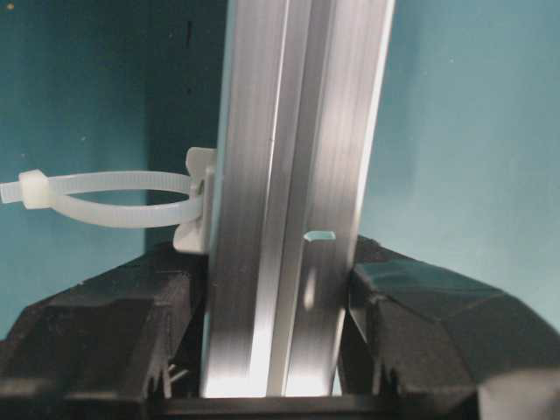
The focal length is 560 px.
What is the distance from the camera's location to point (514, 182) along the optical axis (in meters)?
0.174

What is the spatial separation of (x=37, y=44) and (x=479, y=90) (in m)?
0.129

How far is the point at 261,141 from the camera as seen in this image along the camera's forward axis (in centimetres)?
10.6

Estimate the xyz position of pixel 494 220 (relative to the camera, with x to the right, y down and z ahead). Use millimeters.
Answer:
(72, 5, 178)

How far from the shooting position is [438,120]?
0.168 m

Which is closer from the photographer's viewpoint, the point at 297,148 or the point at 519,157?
the point at 297,148

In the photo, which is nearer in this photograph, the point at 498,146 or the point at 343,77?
the point at 343,77

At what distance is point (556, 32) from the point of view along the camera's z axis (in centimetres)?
16.1

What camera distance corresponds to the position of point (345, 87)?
0.346ft

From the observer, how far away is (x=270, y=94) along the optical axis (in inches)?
4.12

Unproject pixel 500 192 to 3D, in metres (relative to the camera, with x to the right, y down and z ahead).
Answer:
(0.073, -0.005, 0.175)

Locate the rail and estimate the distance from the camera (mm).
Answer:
(289, 131), 107 mm

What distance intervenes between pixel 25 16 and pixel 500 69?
13.7 centimetres

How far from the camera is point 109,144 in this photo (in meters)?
0.164

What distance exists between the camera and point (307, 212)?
0.360ft

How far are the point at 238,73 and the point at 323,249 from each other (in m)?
0.038

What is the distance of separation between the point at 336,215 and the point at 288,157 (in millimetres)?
15
